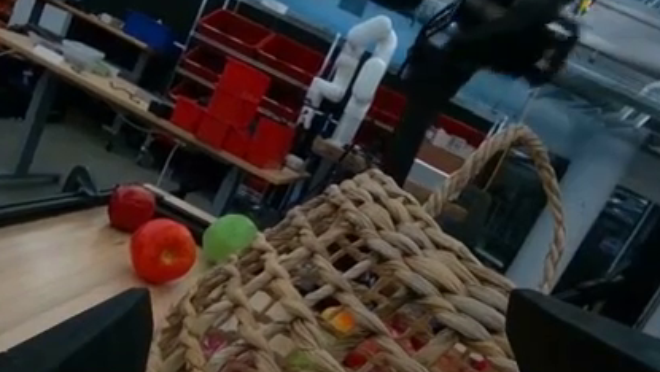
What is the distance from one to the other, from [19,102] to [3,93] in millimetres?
128

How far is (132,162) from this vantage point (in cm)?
375.5

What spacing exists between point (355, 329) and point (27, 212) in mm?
546

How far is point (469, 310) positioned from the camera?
6.81 inches

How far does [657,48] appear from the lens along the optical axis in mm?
4039

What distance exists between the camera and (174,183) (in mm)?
3284

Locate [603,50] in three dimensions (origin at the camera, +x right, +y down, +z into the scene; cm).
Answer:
(205.6, -101.9, 412.0)

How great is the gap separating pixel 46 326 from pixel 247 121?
1.921 m

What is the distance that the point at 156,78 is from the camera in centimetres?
443.4

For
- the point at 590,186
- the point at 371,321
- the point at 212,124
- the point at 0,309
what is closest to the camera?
the point at 371,321

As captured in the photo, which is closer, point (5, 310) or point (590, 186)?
point (5, 310)

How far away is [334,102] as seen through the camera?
2542 millimetres

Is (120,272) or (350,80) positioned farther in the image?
(350,80)

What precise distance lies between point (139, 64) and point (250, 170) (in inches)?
102.76

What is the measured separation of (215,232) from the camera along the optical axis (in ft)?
2.324

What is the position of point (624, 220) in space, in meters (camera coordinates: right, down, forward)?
(2.629, 0.316, 4.789)

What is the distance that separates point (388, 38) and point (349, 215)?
234.4 cm

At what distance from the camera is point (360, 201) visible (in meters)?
0.229

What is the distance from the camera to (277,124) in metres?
2.340

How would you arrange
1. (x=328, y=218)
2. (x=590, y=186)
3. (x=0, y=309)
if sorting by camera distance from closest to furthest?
(x=328, y=218) < (x=0, y=309) < (x=590, y=186)

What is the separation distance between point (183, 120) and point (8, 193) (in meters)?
1.182

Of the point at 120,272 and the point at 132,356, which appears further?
the point at 120,272

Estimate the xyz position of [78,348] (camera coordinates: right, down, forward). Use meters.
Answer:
(-0.038, 0.024, 0.073)
